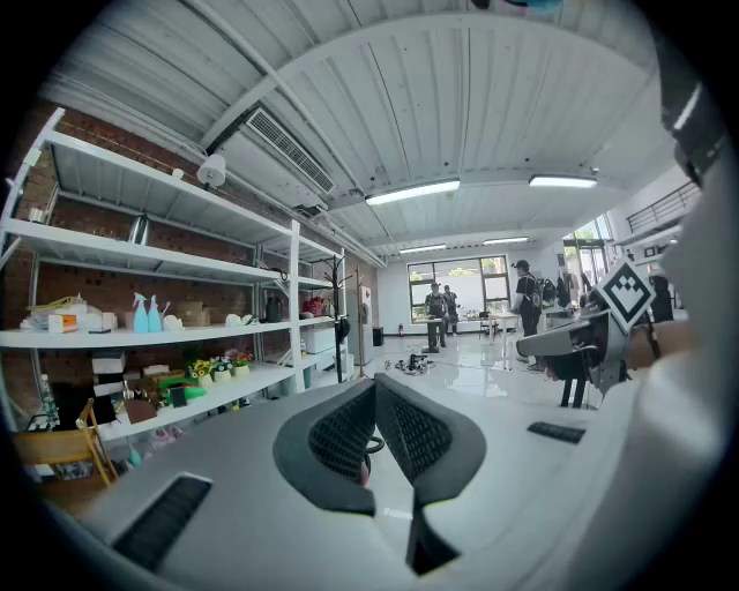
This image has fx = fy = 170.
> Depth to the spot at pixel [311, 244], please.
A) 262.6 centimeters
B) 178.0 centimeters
B
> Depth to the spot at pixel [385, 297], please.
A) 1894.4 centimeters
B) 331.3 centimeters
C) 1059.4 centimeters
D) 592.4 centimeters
D
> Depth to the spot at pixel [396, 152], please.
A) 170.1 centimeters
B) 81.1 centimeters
A
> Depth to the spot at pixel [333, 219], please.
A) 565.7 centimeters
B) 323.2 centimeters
B
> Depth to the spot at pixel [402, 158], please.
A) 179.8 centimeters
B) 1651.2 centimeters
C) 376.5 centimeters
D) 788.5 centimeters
A
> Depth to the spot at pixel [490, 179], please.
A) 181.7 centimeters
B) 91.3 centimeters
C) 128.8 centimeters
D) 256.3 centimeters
A
